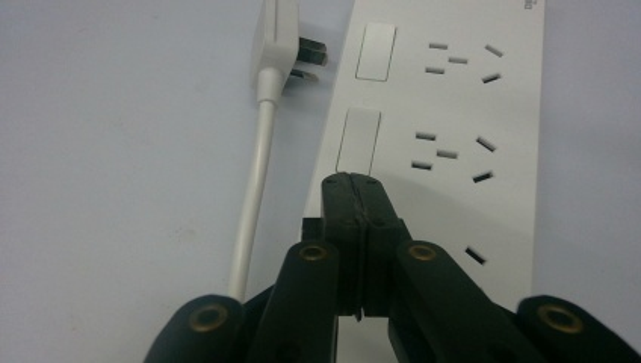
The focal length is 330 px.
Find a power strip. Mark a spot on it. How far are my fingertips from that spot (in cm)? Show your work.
Where the fingertips would meet: pixel (345, 206), depth ~ 11.2 cm
Power strip: pixel (433, 124), depth ~ 13.5 cm
Forward = object depth - fingertip depth = 13.5 - 11.2 = 2.3 cm
Right of the fingertips ~ 3.8 cm
Down from the fingertips ~ -3.2 cm
Distance = sqrt(forward**2 + right**2 + down**2) = sqrt(2.3**2 + 3.8**2 + (-3.2)**2) = 5.5 cm
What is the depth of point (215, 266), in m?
0.15
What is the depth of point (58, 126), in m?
0.19
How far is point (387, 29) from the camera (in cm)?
15.3
